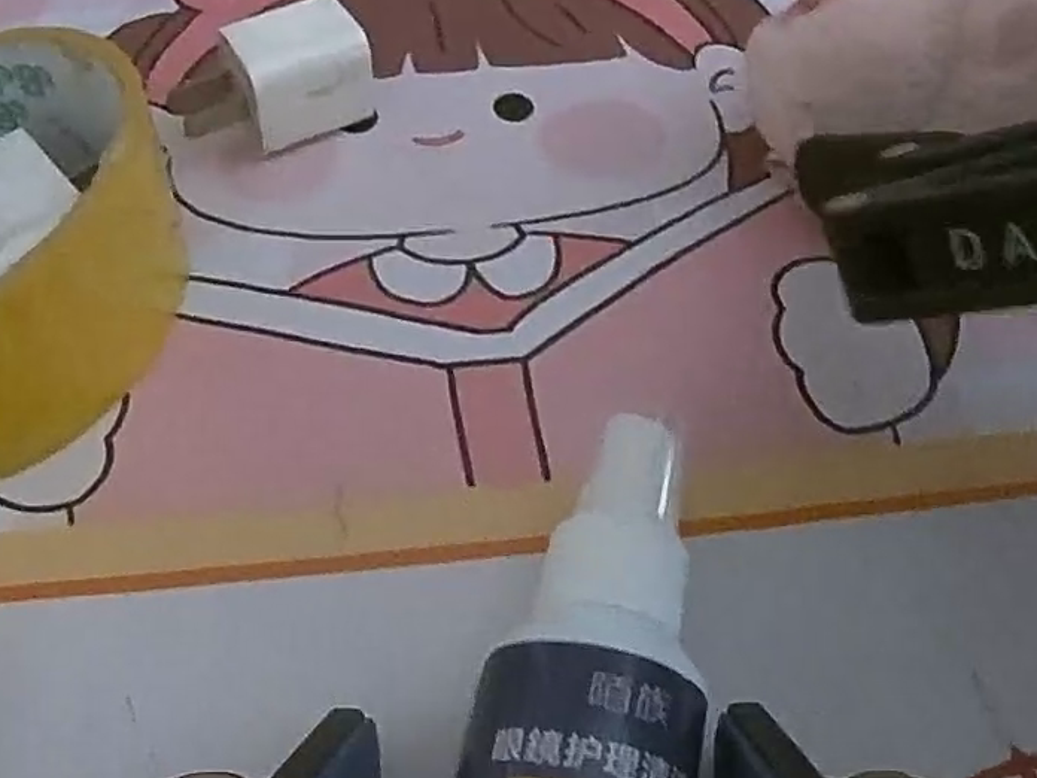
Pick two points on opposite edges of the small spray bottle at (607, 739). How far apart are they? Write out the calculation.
True span ~ 3.2 cm
Endpoints: (469, 709), (702, 761)
Apparent span = sqrt((702 - 469)**2 + (761 - 709)**2) = 239 px
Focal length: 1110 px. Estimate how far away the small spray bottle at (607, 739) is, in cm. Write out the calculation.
Distance = focal length * true span / apparent span = 1110 * 3.2 / 239 = 14.9 cm
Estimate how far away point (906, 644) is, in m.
0.184
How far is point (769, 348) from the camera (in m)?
0.219
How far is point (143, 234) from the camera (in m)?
0.194
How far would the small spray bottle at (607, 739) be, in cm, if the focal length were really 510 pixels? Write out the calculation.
Distance = focal length * true span / apparent span = 510 * 3.2 / 239 = 6.8 cm
